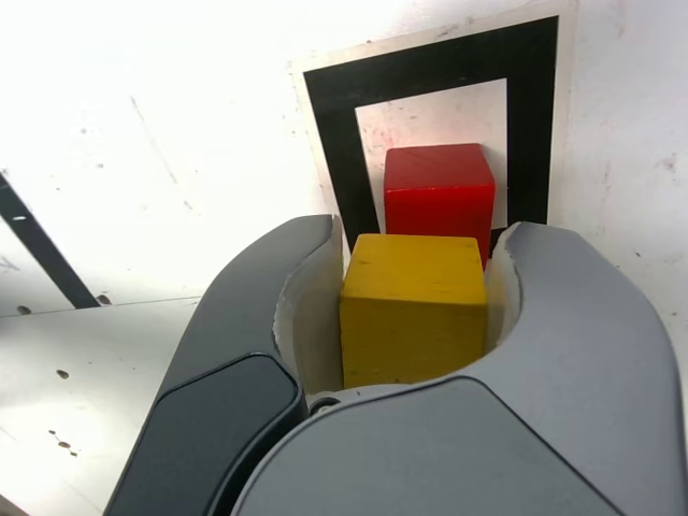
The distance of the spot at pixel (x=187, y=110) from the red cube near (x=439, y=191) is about 117 mm.
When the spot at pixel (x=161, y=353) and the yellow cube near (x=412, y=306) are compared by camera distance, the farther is the spot at pixel (x=161, y=353).
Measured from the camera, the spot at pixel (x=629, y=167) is 180 mm away.
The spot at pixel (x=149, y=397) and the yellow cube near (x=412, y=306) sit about 287 mm from each other.
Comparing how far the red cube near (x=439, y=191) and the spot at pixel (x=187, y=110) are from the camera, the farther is the spot at pixel (x=187, y=110).
